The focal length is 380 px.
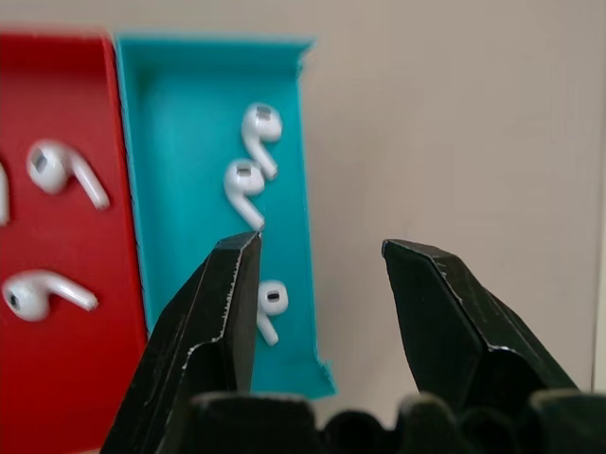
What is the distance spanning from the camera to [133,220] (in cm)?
14.7

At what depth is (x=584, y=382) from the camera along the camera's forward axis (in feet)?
0.827

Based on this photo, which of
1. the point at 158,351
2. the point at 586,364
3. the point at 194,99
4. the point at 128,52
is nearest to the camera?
the point at 158,351

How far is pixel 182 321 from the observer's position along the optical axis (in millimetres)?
65

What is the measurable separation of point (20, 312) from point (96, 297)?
27mm

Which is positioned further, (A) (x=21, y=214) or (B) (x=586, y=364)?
(B) (x=586, y=364)

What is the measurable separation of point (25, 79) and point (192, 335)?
5.52 inches

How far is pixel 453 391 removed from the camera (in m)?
0.067

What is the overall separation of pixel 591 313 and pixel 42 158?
327 mm

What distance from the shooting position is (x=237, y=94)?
0.169 m

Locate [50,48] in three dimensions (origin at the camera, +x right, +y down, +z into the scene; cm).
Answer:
(-8.5, -6.1, 12.7)

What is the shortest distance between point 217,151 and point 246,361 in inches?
4.59

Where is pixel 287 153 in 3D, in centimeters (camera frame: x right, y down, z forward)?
(-0.5, -3.5, 17.8)

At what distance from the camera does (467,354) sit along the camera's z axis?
6.4 centimetres

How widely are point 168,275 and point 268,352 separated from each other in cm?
6.1

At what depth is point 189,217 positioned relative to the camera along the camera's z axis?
16.6cm

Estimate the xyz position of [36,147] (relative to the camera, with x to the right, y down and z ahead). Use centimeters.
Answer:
(-10.3, -3.1, 14.5)

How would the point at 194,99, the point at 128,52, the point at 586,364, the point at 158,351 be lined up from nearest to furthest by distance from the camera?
the point at 158,351 < the point at 128,52 < the point at 194,99 < the point at 586,364

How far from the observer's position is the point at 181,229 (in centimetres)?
16.5

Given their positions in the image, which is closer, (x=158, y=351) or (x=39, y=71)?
(x=158, y=351)

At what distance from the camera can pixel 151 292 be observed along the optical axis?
0.501ft
